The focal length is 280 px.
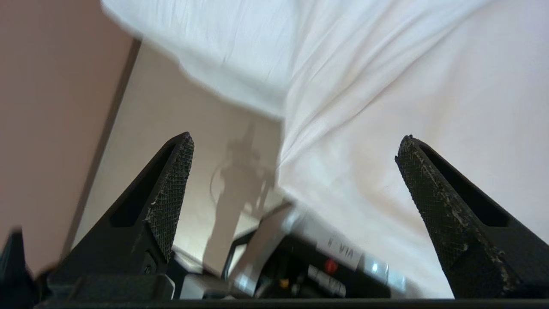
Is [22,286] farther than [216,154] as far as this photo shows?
No

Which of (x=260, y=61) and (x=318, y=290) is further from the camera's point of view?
(x=318, y=290)

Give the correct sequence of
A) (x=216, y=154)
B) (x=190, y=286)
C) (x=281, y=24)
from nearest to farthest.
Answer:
(x=281, y=24) < (x=190, y=286) < (x=216, y=154)

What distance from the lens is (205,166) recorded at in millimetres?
1199

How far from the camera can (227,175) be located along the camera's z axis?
1129 millimetres

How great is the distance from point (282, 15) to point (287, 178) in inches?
7.97

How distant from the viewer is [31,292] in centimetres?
41.4

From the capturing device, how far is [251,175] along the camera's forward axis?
1057 millimetres

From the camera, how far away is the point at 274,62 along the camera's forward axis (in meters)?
0.34

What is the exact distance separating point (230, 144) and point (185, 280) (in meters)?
0.70

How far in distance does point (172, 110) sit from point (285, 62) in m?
1.14

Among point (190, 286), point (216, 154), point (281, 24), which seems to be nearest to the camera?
point (281, 24)

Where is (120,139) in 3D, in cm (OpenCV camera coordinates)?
(-87.5, -9.1, 157.4)

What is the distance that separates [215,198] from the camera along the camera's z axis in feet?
3.81

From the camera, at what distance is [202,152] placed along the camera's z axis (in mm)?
1214

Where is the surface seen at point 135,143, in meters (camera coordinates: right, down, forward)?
(-0.752, -0.061, 1.496)

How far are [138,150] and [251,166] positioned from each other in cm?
76.6

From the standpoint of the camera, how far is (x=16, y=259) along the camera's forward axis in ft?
1.33

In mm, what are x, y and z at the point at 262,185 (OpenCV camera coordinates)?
(-44, 112, 1026)

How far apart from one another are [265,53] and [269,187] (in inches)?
27.68

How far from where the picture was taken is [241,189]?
1.08m

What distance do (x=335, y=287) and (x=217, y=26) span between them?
0.55 m
